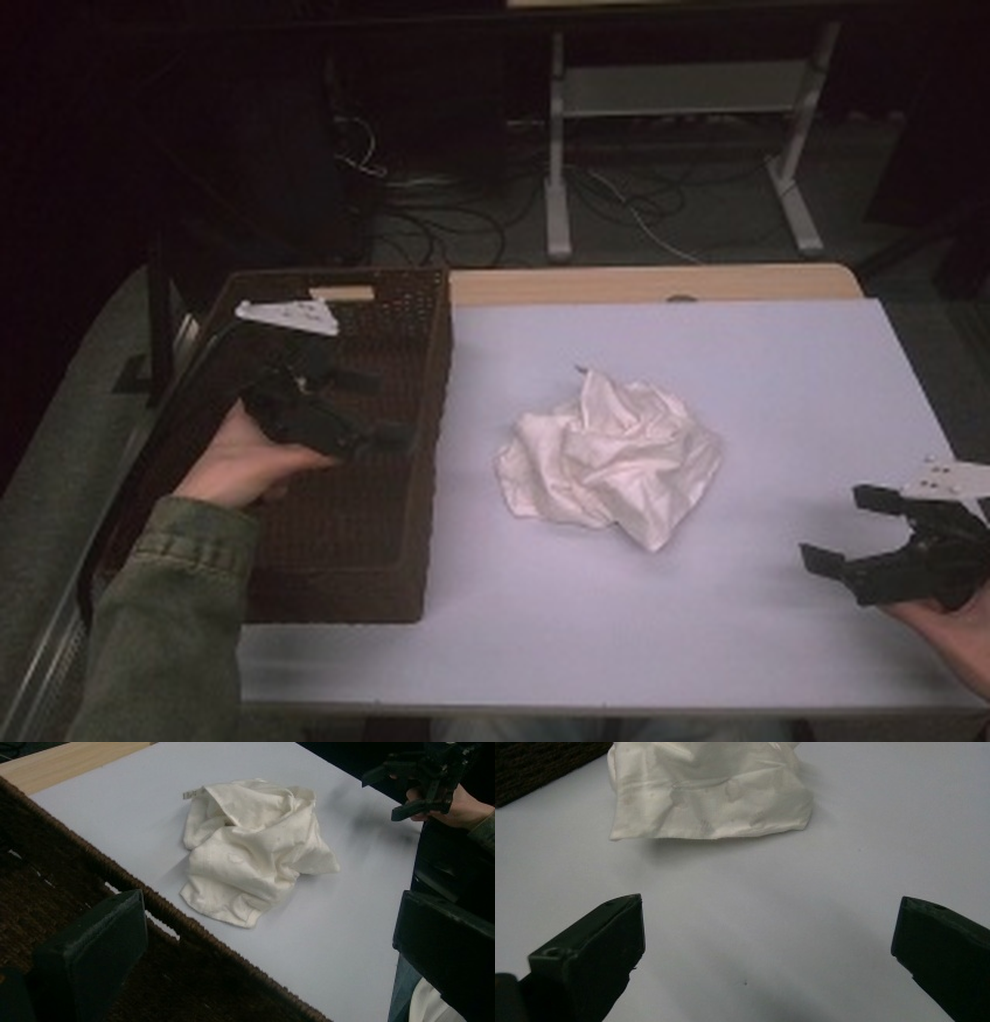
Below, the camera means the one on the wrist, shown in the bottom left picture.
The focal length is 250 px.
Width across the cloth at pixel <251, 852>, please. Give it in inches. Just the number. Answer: 7.1
